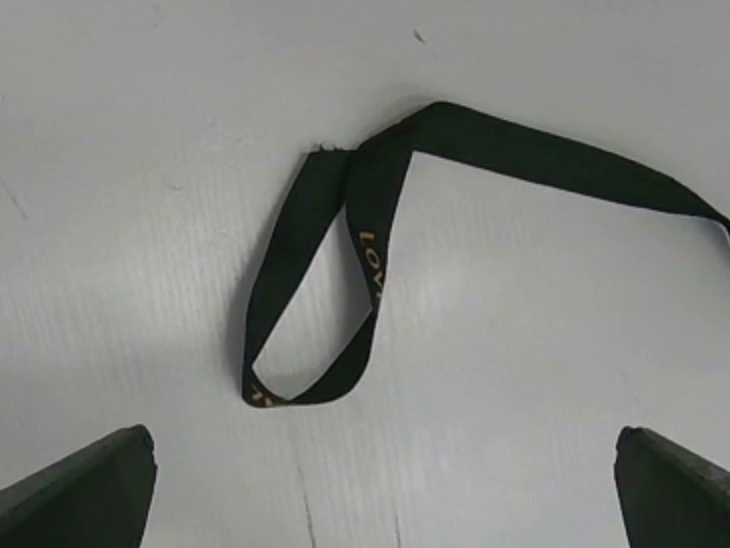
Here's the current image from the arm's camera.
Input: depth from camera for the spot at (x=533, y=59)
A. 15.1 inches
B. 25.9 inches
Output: A. 15.1 inches
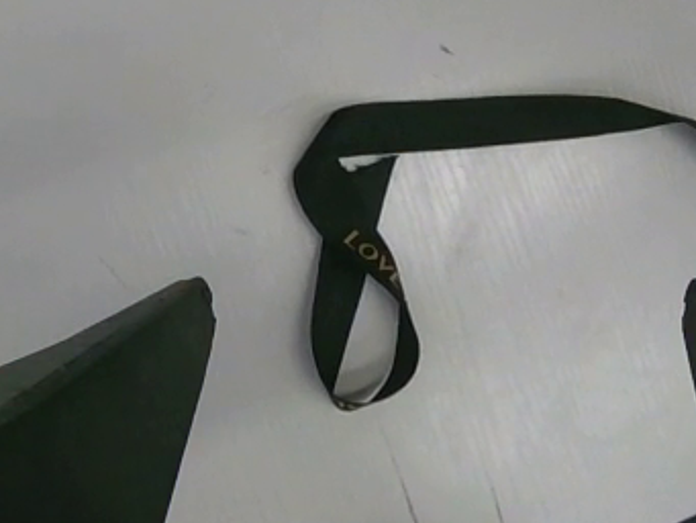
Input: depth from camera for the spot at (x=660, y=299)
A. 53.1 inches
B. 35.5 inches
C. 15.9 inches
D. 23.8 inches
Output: C. 15.9 inches
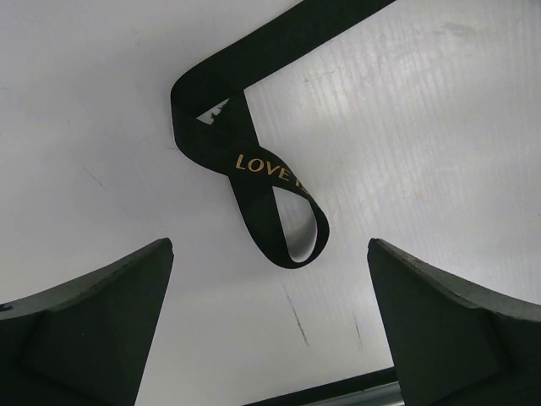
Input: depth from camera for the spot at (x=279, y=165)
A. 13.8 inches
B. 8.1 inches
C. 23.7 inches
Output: B. 8.1 inches
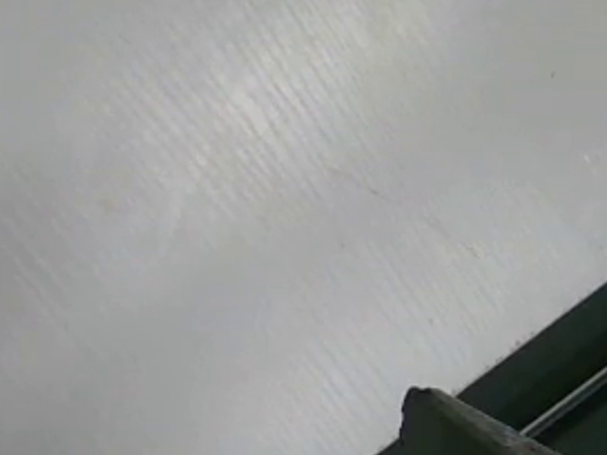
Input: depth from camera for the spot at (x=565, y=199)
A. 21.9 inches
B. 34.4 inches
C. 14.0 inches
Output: C. 14.0 inches
